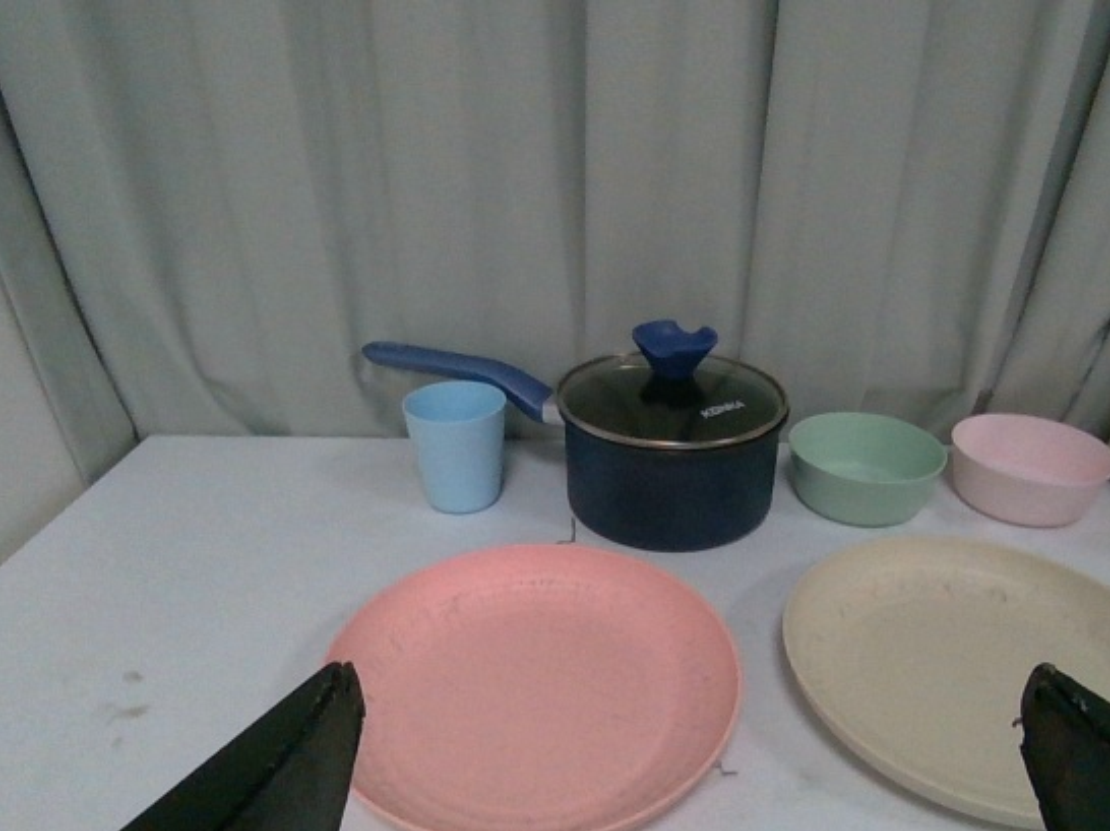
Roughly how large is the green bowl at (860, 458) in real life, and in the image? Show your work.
Physical size ~ 11.2 cm
Opposite edges: (791, 469), (942, 469)
Apparent size = 942 - 791 = 151 px
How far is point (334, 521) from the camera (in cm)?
61.4
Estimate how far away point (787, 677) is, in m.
0.47
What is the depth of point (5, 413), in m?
0.58
